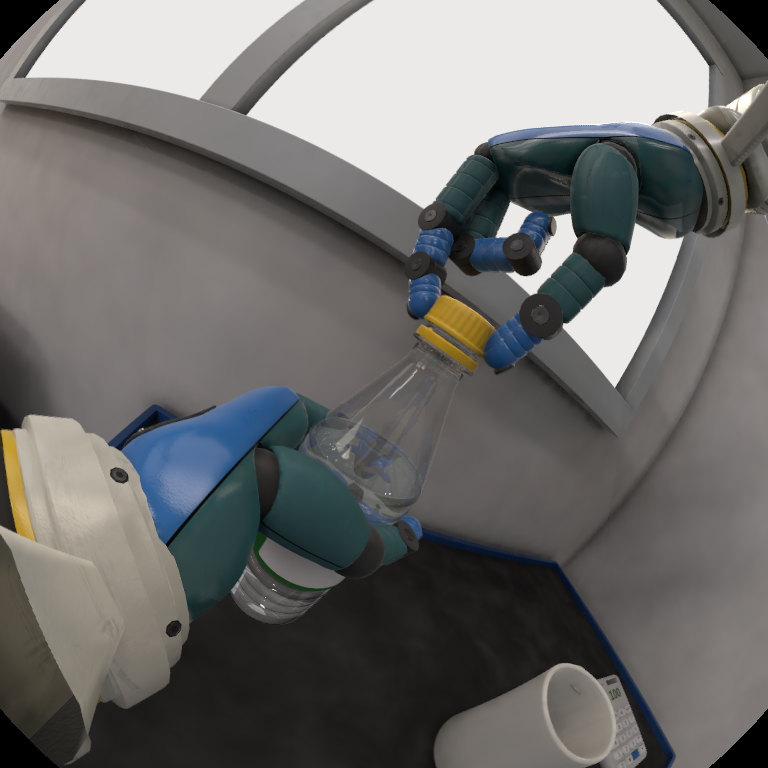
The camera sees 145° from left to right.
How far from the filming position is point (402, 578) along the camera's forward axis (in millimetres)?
254

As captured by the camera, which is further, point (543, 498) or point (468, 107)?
point (543, 498)

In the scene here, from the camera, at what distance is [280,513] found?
0.246ft

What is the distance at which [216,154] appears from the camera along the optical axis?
0.161m

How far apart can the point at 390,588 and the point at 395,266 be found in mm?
287

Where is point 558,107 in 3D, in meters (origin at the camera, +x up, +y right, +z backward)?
(0.302, 0.190, -0.191)

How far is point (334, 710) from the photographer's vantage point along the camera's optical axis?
10.5 centimetres

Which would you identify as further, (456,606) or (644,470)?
(644,470)

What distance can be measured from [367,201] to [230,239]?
121mm

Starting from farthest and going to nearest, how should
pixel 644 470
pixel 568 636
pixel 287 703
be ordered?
1. pixel 644 470
2. pixel 568 636
3. pixel 287 703

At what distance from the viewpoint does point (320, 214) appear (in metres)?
0.220

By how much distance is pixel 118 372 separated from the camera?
0.234 meters

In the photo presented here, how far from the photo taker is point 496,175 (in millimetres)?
111

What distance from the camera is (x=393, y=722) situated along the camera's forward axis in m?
0.108

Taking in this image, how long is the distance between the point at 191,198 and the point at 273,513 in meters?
0.272

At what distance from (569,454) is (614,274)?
343 mm

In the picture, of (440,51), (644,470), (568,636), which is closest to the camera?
(440,51)

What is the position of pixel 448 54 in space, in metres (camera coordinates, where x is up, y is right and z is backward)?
(0.324, 0.063, -0.165)

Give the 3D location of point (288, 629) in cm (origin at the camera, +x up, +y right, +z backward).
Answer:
(-16.4, -6.4, -14.9)

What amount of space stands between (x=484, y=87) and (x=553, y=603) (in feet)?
2.133

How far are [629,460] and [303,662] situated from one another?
53.5cm

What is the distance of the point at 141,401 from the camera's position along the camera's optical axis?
24.9cm

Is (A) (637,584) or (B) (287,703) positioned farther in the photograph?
(A) (637,584)
